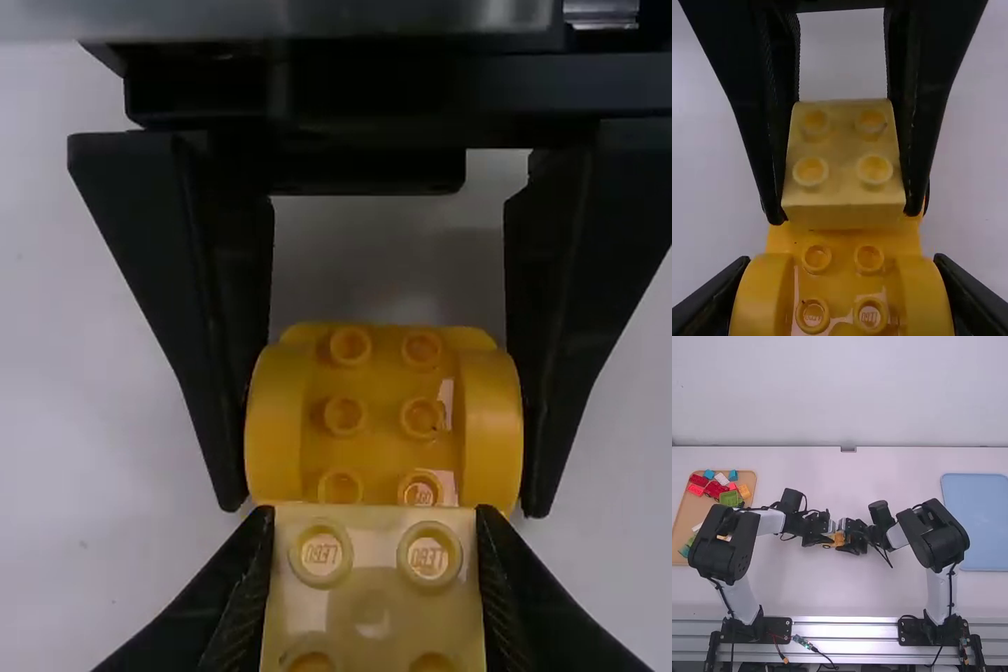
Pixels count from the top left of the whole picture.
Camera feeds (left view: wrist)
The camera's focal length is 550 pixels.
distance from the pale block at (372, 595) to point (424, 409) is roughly 1.3 in
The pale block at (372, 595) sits 3.3 in from the camera.
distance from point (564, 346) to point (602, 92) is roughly 1.7 in
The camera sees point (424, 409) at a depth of 4.0 in.
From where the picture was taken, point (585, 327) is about 3.7 in away.
